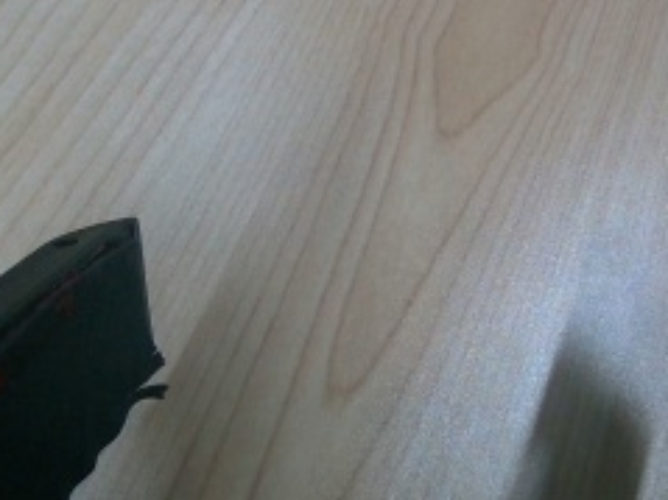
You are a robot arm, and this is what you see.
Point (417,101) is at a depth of 0.132 metres.
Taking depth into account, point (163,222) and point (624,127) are 0.102 metres apart.
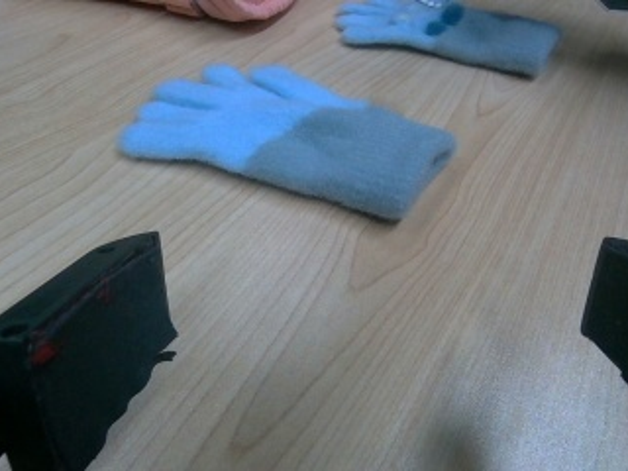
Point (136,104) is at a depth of 0.208 metres.
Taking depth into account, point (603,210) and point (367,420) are 0.136 metres apart.
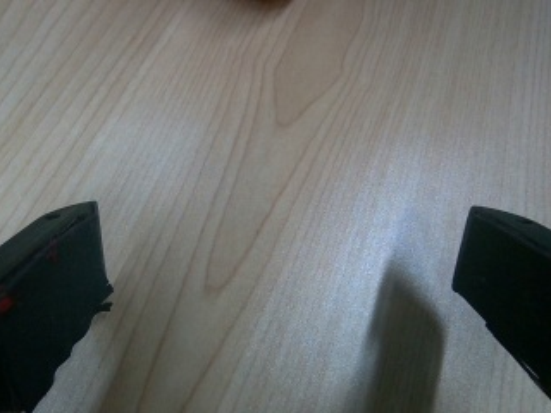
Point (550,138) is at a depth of 0.137 metres.
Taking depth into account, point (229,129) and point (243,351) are 0.069 metres apart.
